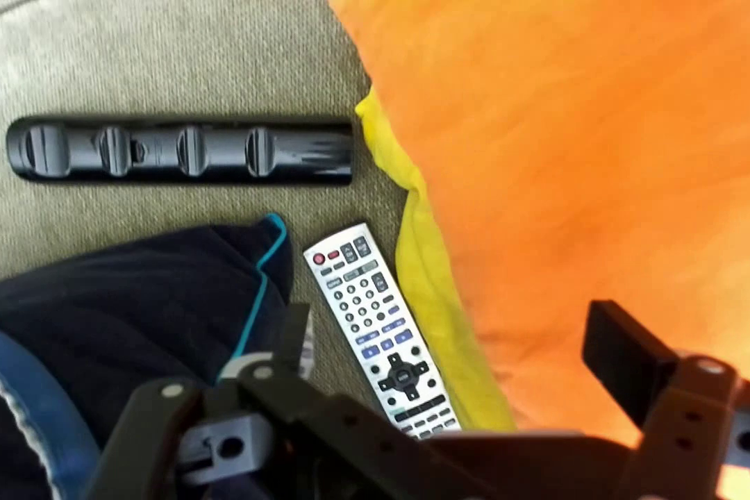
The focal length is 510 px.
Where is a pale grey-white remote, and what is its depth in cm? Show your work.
Position in the image: (347, 264)
Opposite edges: (354, 352), (414, 322)
Size in the image = √((414 − 354)² + (352 − 322)²) = 67 px
True size ≈ 4.9 cm
Distance = focal length × true size ÷ size in the image = 510 × 4.9 ÷ 67 = 37.3 cm
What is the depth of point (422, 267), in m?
0.339
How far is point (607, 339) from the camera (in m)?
0.144
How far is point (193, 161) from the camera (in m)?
0.336
